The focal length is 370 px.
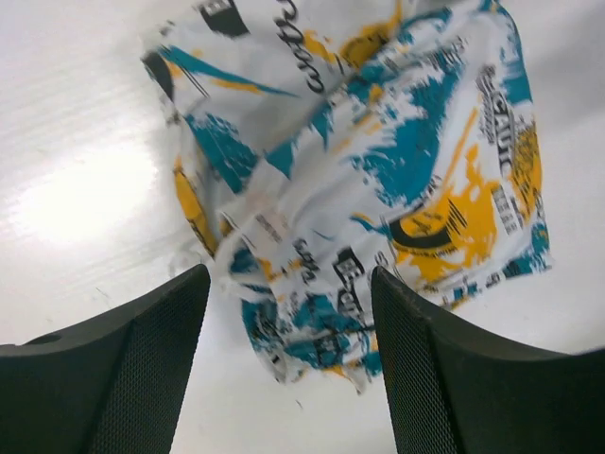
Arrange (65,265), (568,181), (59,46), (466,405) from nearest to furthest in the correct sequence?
1. (466,405)
2. (59,46)
3. (65,265)
4. (568,181)

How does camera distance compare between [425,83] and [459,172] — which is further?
[459,172]

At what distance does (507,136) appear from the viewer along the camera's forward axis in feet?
0.84

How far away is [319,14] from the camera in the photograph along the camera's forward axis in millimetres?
220

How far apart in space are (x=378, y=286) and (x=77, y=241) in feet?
0.69

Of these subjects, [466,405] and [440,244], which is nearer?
[466,405]

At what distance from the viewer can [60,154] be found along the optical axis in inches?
9.04

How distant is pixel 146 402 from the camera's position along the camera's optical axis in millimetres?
91

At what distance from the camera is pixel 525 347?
73 millimetres

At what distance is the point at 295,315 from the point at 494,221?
6.51 inches

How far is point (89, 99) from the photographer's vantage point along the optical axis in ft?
0.74

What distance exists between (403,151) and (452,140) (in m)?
0.04

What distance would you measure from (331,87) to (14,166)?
20.3cm

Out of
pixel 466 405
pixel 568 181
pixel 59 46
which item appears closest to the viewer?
pixel 466 405

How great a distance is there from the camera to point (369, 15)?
0.750 feet

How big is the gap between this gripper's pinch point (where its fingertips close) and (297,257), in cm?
7.9

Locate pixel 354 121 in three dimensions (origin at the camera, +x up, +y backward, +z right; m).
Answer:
(0.064, -0.218, 0.031)

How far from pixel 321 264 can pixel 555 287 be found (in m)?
0.28

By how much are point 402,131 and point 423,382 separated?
0.17 m

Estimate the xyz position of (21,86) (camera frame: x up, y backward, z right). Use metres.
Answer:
(0.084, -0.215, -0.165)

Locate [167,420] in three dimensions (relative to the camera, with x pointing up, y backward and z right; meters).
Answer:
(-0.054, -0.105, -0.038)

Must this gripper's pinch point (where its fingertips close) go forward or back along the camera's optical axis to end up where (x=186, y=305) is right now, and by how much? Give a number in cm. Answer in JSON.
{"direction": "back", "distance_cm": 3.0}

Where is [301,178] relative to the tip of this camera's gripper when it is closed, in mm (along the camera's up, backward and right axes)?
(47, -66, 5)

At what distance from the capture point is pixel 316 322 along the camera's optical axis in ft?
0.85

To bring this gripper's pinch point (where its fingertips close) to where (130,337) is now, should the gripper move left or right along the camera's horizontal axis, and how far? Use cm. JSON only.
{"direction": "left", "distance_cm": 3.2}

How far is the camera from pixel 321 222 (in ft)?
0.74

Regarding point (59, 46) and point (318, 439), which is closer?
point (59, 46)
